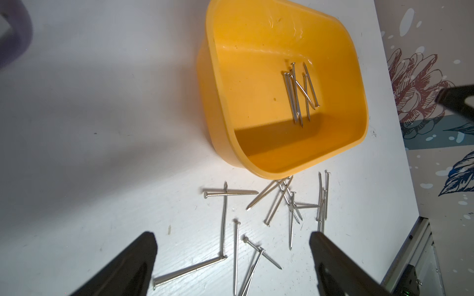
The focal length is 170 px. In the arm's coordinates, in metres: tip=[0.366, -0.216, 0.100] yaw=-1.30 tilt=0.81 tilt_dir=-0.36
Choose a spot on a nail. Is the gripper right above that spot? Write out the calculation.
Nail: pixel (247, 192)
Where the gripper would land: (190, 210)
Error right in the picture ≈ 0.068 m
Error up in the picture ≈ 0.012 m
Picture right, in the arm's axes = (cos(yaw), sin(yaw)) = (cos(-1.30), sin(-1.30)) = (0.267, -0.964)
Picture up, in the arm's axes = (-sin(yaw), cos(yaw)) = (0.964, 0.267)
Move = error right * picture right + error up * picture up = 0.068 * (0.267, -0.964) + 0.012 * (0.964, 0.267) = (0.030, -0.062) m
Target = tip + move = (0.366, -0.216) + (0.030, -0.062) = (0.396, -0.278) m
Distance to move = sqrt(0.030^2 + (-0.062)^2) = 0.069 m
Lined up (within 0.02 m)? 0.069 >= 0.02, so no
